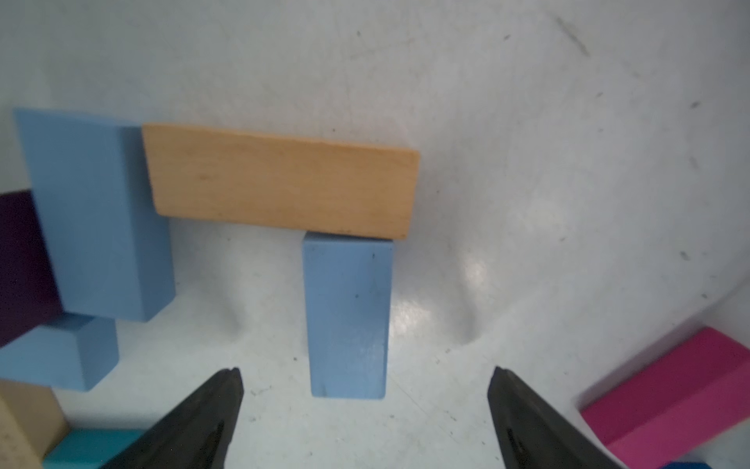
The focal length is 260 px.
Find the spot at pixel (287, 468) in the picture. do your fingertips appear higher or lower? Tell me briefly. The fingertips are higher in the picture.
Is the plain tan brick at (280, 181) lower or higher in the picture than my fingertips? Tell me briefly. In the picture, the plain tan brick at (280, 181) appears higher than the fingertips.
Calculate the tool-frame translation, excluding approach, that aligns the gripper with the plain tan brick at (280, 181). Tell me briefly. Move the gripper 2.5 centimetres left and 6.8 centimetres up.
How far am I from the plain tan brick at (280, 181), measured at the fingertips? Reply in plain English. Straight-line range from the fingertips to the plain tan brick at (280, 181): 7.3 centimetres.
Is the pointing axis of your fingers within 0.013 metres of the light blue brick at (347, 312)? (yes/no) No
